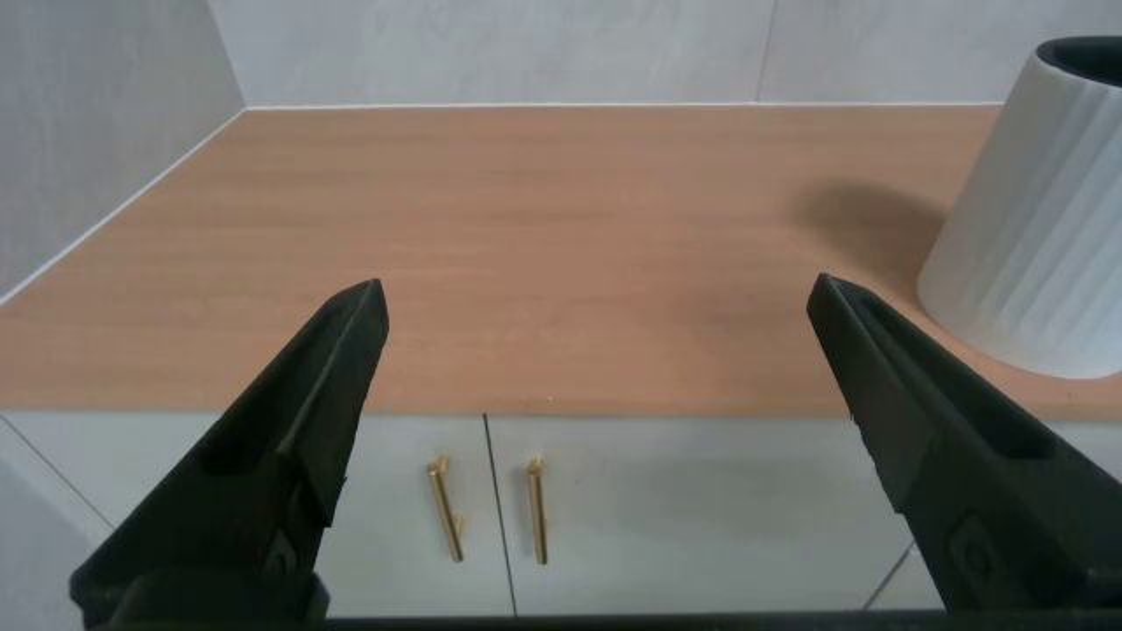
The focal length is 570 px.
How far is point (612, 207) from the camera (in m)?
0.619
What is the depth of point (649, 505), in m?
0.510
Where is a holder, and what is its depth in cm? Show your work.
Pixel: (1035, 228)
Opposite edges: (1019, 74), (1019, 367)
Span in the image = 367 − 74 = 293 px
True span ≈ 20.9 cm
Distance = focal length × true span ÷ span in the image = 570 × 20.9 ÷ 293 = 40.7 cm
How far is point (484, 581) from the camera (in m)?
0.631
